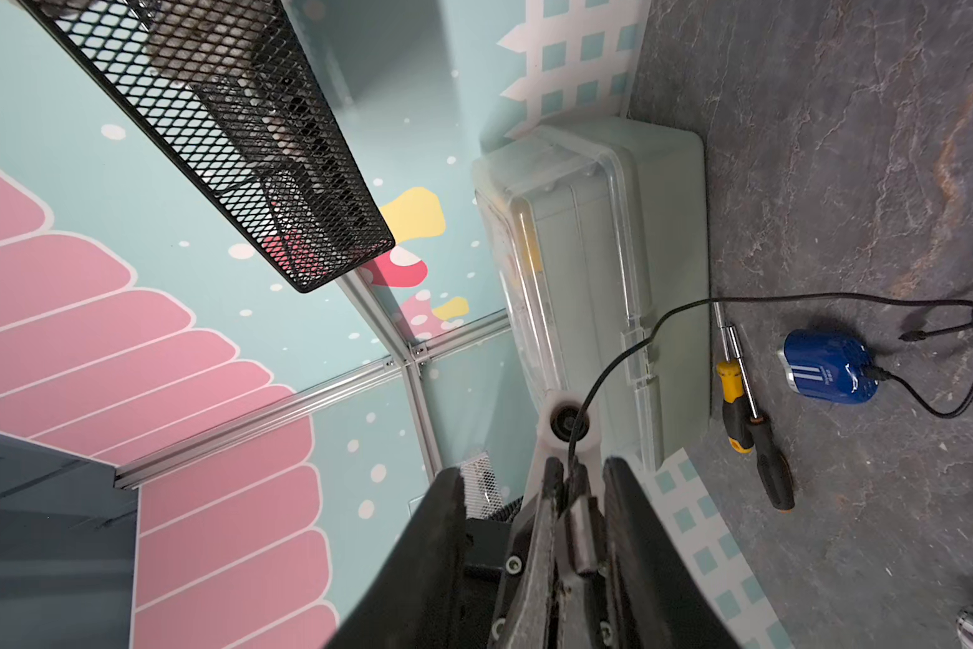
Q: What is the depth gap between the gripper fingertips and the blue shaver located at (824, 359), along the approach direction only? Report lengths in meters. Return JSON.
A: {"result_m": 0.211}
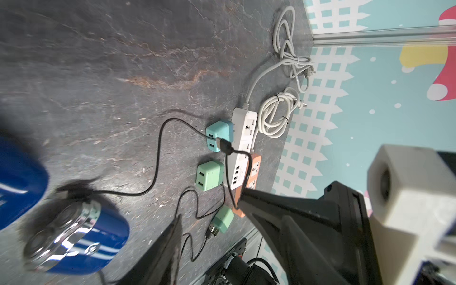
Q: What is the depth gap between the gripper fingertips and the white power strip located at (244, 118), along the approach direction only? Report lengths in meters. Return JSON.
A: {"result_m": 0.226}
